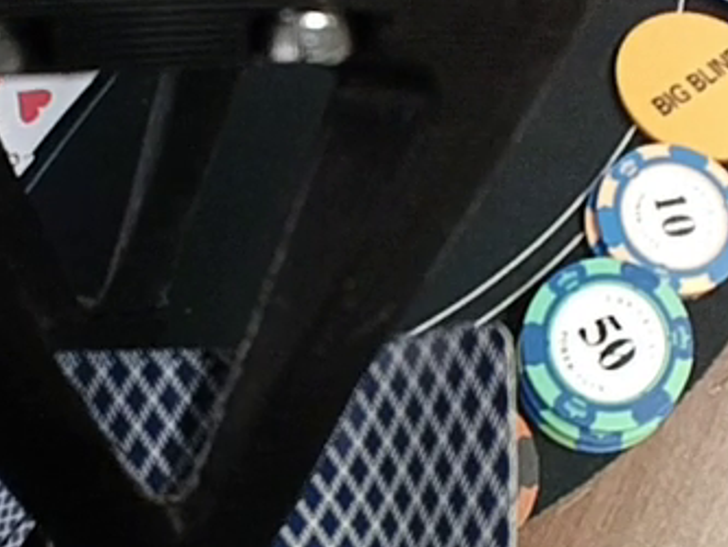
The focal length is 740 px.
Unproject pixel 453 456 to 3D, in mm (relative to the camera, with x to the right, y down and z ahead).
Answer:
(9, 17, 67)

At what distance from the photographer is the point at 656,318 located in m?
0.158

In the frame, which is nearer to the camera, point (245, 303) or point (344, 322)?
point (344, 322)

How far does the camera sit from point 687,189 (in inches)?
6.77

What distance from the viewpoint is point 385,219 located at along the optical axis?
0.194 ft

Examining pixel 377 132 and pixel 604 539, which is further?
pixel 604 539

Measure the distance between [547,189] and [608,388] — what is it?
55 millimetres

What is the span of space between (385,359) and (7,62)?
0.146 feet

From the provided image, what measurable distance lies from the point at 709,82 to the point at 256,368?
0.171 m

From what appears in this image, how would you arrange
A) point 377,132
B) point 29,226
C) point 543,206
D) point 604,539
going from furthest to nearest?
point 543,206, point 604,539, point 29,226, point 377,132

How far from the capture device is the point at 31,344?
5.5 cm

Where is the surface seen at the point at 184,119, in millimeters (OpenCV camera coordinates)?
(-28, -25, 113)

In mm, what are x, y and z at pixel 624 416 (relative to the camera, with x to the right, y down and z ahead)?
(57, 31, 152)

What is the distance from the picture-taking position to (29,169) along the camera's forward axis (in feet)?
0.686

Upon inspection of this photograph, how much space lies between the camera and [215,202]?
19.6 centimetres

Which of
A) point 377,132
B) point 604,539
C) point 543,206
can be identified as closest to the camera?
point 377,132

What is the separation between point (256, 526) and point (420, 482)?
0.018 meters

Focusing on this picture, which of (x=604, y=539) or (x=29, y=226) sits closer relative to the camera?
(x=29, y=226)

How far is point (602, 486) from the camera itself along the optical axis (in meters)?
0.159

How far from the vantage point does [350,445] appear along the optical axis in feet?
0.234

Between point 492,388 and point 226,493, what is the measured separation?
0.027 metres

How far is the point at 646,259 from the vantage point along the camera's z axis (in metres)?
0.167

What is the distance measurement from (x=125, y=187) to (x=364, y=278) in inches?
6.19
